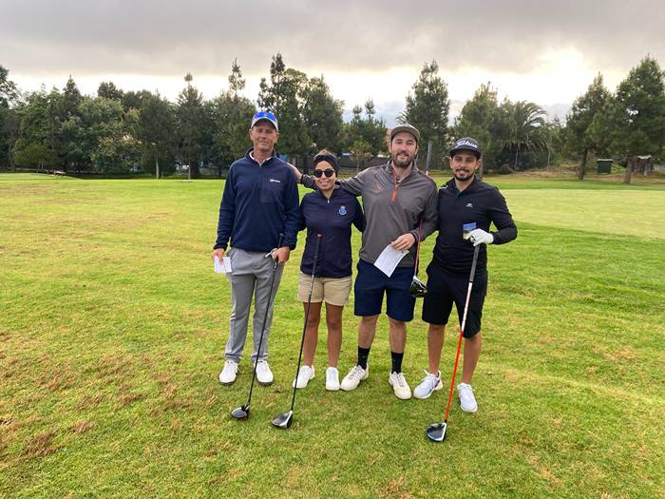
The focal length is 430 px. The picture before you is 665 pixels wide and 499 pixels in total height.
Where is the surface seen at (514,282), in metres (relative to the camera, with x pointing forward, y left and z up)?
(6.96, -2.97, -0.54)

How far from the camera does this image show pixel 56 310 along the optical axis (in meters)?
5.54

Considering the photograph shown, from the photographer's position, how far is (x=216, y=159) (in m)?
54.0

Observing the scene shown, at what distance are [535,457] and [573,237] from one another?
867cm

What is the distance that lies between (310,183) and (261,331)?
148cm

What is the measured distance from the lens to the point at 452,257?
3588 millimetres

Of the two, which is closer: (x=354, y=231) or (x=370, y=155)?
(x=354, y=231)

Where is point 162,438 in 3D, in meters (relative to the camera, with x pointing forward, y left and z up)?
(3.14, 1.25, -1.39)

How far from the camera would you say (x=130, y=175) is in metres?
53.2

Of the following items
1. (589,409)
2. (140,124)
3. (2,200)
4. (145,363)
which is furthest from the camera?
(140,124)

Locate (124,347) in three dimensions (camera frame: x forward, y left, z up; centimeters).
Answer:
(457, 222, -105)

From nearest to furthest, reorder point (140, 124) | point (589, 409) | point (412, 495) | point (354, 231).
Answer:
point (412, 495)
point (589, 409)
point (354, 231)
point (140, 124)

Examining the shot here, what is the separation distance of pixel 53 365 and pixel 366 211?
3.36 meters

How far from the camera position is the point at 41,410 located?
11.3ft

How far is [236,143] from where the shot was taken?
46.8m

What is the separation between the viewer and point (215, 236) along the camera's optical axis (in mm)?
10461

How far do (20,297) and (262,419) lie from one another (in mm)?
4628

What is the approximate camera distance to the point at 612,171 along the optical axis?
49.2 meters

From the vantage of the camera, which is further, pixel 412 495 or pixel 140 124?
pixel 140 124

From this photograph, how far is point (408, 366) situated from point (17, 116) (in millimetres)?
64747

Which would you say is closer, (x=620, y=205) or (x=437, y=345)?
(x=437, y=345)

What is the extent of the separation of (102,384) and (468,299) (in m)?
3.31

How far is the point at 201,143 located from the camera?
5319 centimetres
